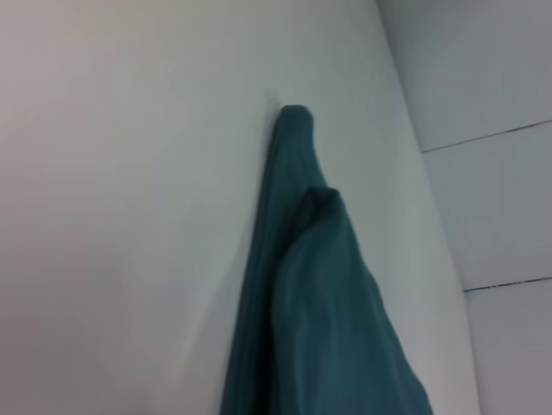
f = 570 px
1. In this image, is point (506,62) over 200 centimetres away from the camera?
no
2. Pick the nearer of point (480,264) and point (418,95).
point (418,95)
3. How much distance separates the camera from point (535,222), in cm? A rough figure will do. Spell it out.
one hundred ten centimetres
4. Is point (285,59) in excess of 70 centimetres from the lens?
no
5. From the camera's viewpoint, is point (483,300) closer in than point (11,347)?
no
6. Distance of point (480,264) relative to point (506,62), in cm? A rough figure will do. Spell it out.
forty-four centimetres
